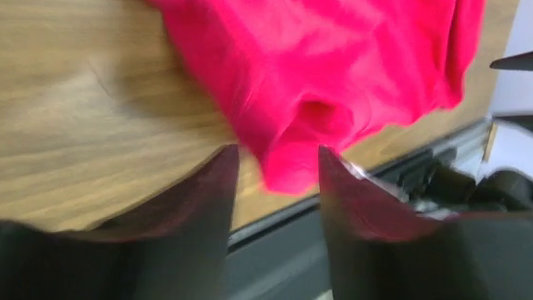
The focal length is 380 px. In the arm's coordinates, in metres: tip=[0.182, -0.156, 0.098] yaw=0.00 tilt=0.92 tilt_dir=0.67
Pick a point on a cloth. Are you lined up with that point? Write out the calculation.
Cloth: at (320, 0)
Where the gripper would land, going straight down: (162, 98)
Error right in the image ≈ 0.118 m
Error up in the image ≈ 0.046 m
Image right, in the arm's axes = (cos(yaw), sin(yaw)) = (cos(0.00), sin(0.00)) = (1.000, 0.000)
Image up, in the arm's axes = (-sin(yaw), cos(yaw)) = (0.000, 1.000)
Move = error right * image right + error up * image up = 0.118 * (1.000, 0.000) + 0.046 * (0.000, 1.000) = (0.118, 0.046) m
New position = tip + move = (0.182, -0.156) + (0.118, 0.046) = (0.300, -0.110) m
Length of the move = sqrt(0.118^2 + 0.046^2) = 0.127 m
Lined up (within 0.02 m)? 0.127 >= 0.02, so no
